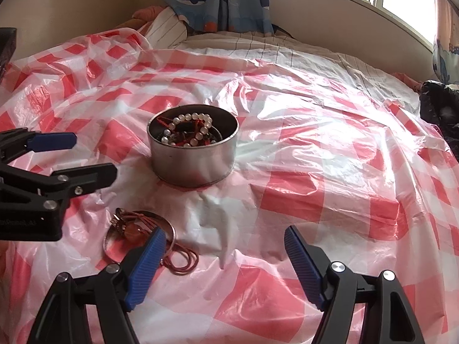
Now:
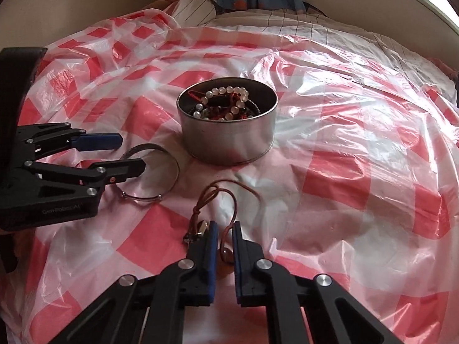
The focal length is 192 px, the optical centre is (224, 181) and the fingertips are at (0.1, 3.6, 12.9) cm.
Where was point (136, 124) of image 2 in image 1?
[108, 146]
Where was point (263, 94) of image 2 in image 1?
[225, 120]
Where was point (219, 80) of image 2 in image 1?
[185, 107]
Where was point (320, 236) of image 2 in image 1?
[278, 247]
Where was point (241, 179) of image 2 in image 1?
[205, 199]
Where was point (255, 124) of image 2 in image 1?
[217, 150]
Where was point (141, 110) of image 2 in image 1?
[113, 133]
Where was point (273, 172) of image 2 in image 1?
[234, 191]
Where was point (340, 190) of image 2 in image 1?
[295, 205]
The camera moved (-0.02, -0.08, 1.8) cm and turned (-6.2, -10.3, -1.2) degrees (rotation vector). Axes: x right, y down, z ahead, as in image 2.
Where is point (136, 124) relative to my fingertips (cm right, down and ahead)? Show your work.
In image 1: (108, 146)
Lens distortion: too large to triangulate
Depth by eye ≈ 19.7 cm
Right of the camera ≈ -10.2 cm
Down from the camera ≈ -6.6 cm
From the fingertips = (right, down, depth) - fingertips = (-10.2, -6.6, 19.7) - (0.1, 3.6, 12.9) = (-10.3, -10.2, 6.8) cm
Between the fingers? no
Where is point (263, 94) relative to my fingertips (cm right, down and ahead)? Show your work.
In image 1: (225, 120)
Lens distortion: small
Corrected for the turn = (225, 120) rotated by (6.2, 10.3, 1.2) degrees = (262, 95)
Shift in x = 262 - 263 = -1 px, too small to triangulate
Depth by eye ≈ 18.2 cm
Right of the camera ≈ 4.0 cm
Down from the camera ≈ -9.1 cm
From the fingertips = (right, down, depth) - fingertips = (4.0, -9.1, 18.2) - (0.1, 3.6, 12.9) = (3.9, -12.7, 5.3) cm
Between the fingers? no
